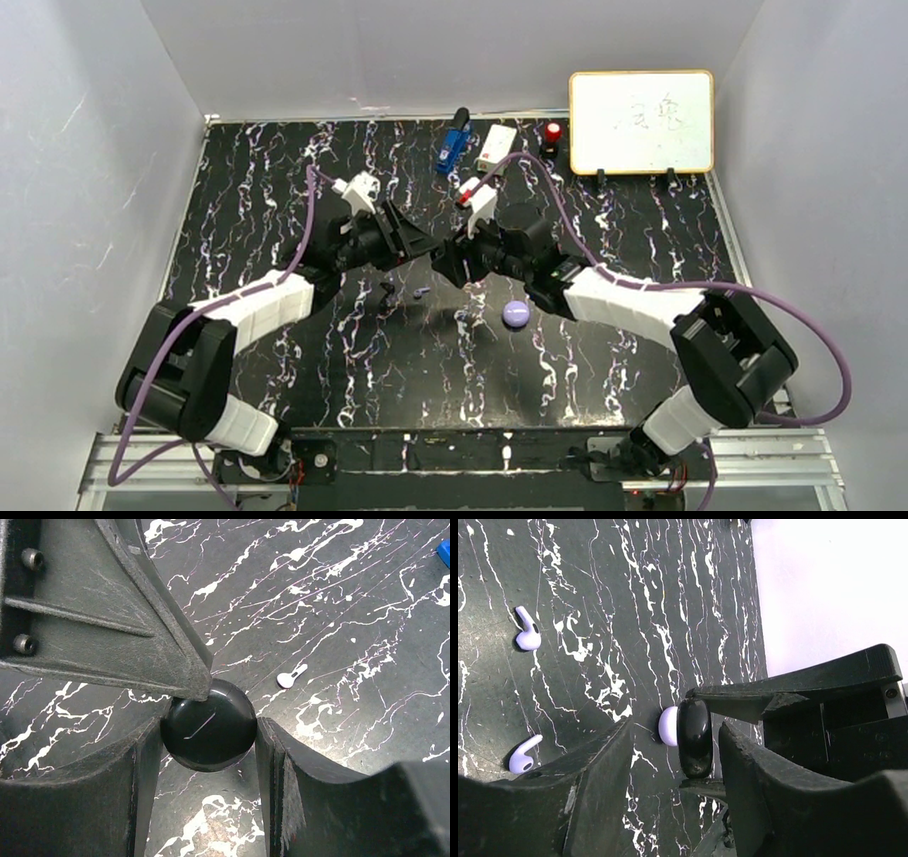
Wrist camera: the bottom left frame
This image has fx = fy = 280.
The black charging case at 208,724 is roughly 47 mm across.
